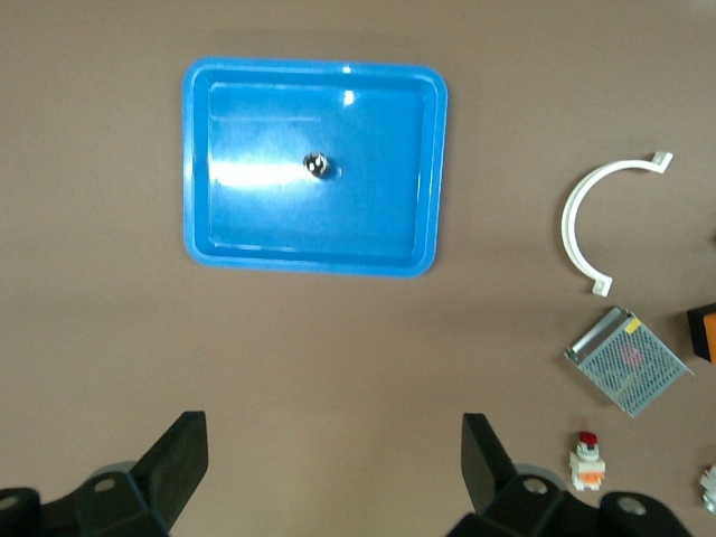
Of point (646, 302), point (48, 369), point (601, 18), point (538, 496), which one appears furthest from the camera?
point (48, 369)

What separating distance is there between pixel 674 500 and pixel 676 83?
596mm

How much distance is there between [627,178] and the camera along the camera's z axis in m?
0.570

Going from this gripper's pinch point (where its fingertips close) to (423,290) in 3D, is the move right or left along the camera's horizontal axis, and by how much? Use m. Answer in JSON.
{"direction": "right", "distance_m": 0.096}

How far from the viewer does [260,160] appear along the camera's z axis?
0.580 meters

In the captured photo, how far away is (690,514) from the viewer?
25.55 inches

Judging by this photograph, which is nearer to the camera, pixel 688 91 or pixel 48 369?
pixel 688 91

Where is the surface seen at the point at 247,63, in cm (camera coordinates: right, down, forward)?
(-14.0, -25.9, 53.0)

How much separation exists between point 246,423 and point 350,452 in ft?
0.529

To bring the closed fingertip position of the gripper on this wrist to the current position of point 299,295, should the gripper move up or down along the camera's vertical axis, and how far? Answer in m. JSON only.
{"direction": "up", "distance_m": 0.031}

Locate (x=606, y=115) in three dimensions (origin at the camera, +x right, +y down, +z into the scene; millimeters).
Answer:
(319, -205, 558)

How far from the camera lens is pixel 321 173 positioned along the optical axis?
57.9 cm

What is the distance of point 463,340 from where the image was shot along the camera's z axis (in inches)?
24.15

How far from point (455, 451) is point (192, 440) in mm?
580

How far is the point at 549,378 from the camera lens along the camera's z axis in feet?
2.033

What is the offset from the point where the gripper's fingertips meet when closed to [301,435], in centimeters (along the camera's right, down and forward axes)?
(-7.9, 18.0, 48.1)

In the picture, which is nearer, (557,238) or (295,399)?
(557,238)

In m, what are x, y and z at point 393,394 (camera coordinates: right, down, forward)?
(0.046, 0.176, 0.630)

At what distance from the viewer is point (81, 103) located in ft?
1.883

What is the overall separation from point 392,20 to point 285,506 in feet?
2.326

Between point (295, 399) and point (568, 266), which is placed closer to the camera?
point (568, 266)

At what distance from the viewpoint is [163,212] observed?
1.951 ft

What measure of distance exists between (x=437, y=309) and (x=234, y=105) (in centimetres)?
38.8

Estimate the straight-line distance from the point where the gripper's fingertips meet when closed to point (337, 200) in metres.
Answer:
0.452

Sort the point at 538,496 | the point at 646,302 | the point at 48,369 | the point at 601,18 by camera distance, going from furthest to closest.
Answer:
the point at 48,369, the point at 646,302, the point at 601,18, the point at 538,496

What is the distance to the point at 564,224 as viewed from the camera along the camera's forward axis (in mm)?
568

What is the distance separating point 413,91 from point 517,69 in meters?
0.136
